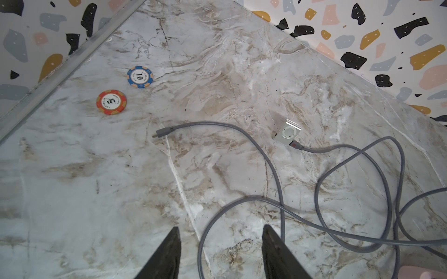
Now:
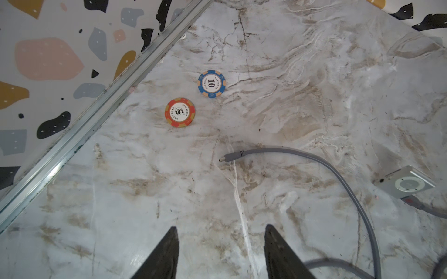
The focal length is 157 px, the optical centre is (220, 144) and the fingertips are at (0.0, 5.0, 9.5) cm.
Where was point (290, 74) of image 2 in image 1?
[206, 67]
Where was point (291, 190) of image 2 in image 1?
[214, 151]
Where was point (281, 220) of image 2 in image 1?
[209, 175]
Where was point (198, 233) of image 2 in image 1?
[138, 198]
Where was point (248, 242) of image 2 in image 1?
[184, 196]
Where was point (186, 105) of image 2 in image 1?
[117, 95]
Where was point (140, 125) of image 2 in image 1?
[72, 116]
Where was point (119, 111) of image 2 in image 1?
[46, 105]
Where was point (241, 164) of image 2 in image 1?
[172, 137]
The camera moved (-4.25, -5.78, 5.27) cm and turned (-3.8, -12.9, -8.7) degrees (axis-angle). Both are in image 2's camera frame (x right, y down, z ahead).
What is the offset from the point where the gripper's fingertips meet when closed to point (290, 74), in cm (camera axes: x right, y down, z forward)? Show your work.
Match in image 1: (206, 67)
Lens distortion: small
Corrected for the turn = (206, 67) rotated by (3.8, 12.9, 8.7) degrees = (255, 54)
Parallax in x = 255 − 290 = -35 px
Pixels from centre = 255 − 220 = 35 px
Depth = (focal length × move right − pixels from centre × move ahead) ÷ parallax = (157 × (-4.25) − 35 × 5.27) ÷ (-35) = (-667.25 − 184.45) ÷ (-35) = -851.7 ÷ (-35) = 24.3 cm
Right of the camera ≈ 10.8 cm
Down from the camera ≈ -10.3 cm
From the fingertips = (right, down, depth) − fingertips = (10.8, -10.3, 24.3) − (0.0, 5.0, 9.5) = (10.8, -15.3, 14.8) cm
Would closing now pinch that exact spot? no
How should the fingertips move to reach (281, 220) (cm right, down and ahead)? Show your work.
Match in image 1: (209, 175)
Lens distortion: small
Corrected for the turn = (209, 175) rotated by (3.8, 12.9, 8.7) degrees = (241, 165)
Parallax in y = 165 − 220 = -55 px
Pixels from centre = 165 − 144 = 21 px
Depth = (focal length × move down − pixels from centre × move ahead) ÷ parallax = (157 × (-5.78) − 21 × 5.27) ÷ (-55) = (-907.46 − 110.67) ÷ (-55) = -1018.13 ÷ (-55) = 18.5 cm
Right of the camera ≈ 7.1 cm
Down from the camera ≈ 8.4 cm
From the fingertips = (right, down, depth) − fingertips = (7.1, 8.4, 18.5) − (0.0, 5.0, 9.5) = (7.1, 3.4, 9.0) cm
Would closing now pinch that exact spot? no
